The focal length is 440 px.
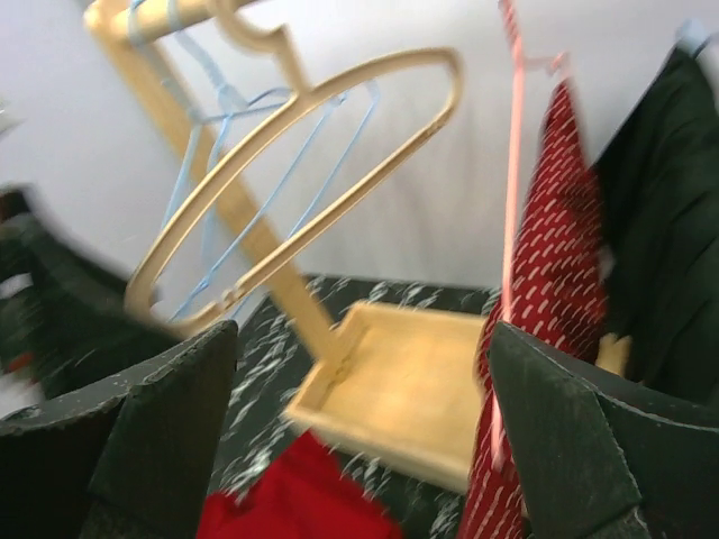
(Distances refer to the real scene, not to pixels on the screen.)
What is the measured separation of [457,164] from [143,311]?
0.479 m

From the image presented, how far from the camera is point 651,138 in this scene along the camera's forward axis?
1.089 ft

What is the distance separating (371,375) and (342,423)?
0.399 ft

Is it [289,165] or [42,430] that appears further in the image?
[289,165]

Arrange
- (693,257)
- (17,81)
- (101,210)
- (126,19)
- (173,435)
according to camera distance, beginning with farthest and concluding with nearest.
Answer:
(101,210) > (17,81) > (126,19) > (693,257) > (173,435)

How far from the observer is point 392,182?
70.9cm

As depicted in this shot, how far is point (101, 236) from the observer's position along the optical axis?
746 millimetres

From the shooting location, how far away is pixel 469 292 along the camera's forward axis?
0.796 metres

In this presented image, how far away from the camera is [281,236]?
94.4 cm

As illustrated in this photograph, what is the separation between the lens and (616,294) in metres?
0.372

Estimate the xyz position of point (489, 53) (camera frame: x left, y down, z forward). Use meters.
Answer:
(-0.146, -0.258, 0.509)

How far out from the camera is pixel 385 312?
0.759m

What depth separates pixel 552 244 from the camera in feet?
1.030

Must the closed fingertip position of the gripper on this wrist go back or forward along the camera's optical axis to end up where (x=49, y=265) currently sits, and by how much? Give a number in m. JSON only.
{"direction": "forward", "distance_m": 0.103}

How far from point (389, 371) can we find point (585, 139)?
1.423 feet

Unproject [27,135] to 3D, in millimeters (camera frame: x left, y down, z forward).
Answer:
(500, -207, 646)

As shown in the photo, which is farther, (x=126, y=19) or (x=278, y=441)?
(x=278, y=441)

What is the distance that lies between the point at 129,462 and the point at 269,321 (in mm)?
855

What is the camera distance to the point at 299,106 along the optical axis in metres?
0.356

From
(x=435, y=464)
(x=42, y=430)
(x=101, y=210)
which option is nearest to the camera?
(x=42, y=430)

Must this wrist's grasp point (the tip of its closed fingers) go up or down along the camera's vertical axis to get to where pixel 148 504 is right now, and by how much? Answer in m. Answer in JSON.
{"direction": "down", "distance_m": 0.028}

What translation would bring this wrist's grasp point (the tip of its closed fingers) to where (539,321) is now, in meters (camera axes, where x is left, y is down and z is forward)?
(-0.116, 0.011, 0.135)

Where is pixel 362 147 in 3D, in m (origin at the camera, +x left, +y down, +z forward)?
(0.003, -0.197, 0.684)

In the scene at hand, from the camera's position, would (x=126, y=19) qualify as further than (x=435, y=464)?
No

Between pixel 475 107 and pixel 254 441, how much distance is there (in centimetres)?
59.5

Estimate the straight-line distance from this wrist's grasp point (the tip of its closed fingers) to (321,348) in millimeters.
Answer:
545

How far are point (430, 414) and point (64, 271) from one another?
0.503 metres
